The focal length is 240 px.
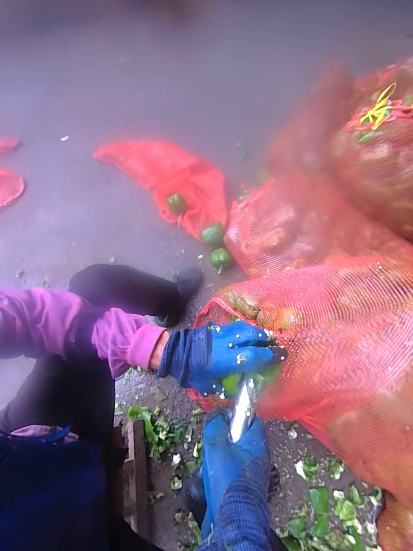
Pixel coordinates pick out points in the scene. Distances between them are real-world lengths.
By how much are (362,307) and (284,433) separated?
0.421m

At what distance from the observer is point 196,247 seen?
96.4 cm

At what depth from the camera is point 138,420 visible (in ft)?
2.158

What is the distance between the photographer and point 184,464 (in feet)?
2.031

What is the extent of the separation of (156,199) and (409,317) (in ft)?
3.253

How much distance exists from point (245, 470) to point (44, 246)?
1.060m

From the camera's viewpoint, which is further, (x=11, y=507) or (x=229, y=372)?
(x=229, y=372)

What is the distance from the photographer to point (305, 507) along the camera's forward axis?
23.17 inches

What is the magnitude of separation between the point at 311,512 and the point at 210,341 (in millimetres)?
618

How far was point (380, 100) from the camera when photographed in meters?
0.649

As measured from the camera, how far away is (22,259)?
955mm

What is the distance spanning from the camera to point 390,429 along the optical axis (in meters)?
0.387

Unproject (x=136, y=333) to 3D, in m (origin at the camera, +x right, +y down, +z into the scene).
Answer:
(-0.092, 0.076, 0.316)

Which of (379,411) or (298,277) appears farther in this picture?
(298,277)

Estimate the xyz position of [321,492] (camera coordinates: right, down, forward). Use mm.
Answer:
(286, 537, 597)

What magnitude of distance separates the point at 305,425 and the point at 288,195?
0.616 m

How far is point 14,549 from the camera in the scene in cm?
18.4

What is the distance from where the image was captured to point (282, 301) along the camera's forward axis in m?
0.611

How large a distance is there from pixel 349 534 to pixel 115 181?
146.3cm

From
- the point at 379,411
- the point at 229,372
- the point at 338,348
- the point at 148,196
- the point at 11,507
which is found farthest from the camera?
the point at 148,196

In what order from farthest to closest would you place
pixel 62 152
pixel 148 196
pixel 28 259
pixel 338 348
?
pixel 62 152
pixel 148 196
pixel 28 259
pixel 338 348

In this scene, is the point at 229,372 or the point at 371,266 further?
the point at 371,266

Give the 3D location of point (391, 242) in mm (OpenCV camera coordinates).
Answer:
(539, -96, 703)
